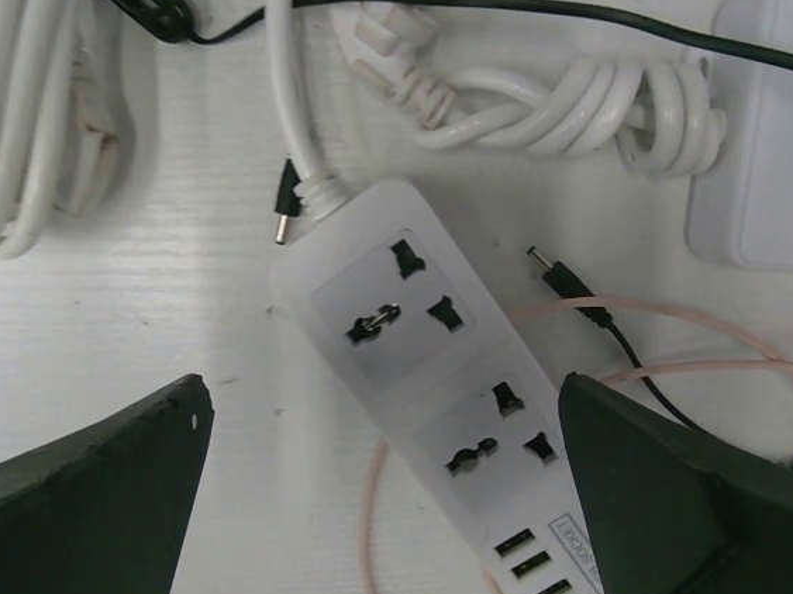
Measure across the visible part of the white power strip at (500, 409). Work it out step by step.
Actual size: about 4.8 cm
Opposite edges: (416, 473), (546, 375)
Apparent size = sqrt((546 - 416)^2 + (473 - 375)^2) = 163 px
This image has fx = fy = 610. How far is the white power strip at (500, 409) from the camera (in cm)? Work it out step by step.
Distance from the camera = focal length * actual size / apparent size = 610 * 4.8 / 163 = 18.0 cm
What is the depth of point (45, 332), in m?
0.209
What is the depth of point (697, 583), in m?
0.083
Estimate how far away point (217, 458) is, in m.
0.217
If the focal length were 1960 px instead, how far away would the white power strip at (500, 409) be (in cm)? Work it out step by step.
Distance from the camera = focal length * actual size / apparent size = 1960 * 4.8 / 163 = 57.7 cm
